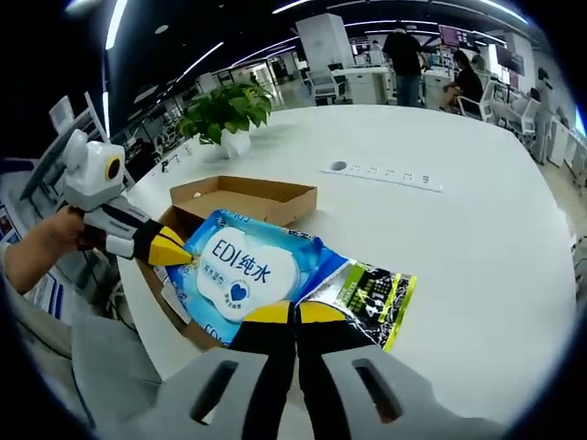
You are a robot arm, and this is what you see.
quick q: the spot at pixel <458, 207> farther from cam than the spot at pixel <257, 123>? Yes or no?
no
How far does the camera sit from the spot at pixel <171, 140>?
Somewhere near 490.3 centimeters.
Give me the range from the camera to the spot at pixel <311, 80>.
It's 268.8 centimeters away.
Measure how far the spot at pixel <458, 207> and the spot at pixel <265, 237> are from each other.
Straight line: 34.5 centimeters.
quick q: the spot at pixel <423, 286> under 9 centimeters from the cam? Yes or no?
no
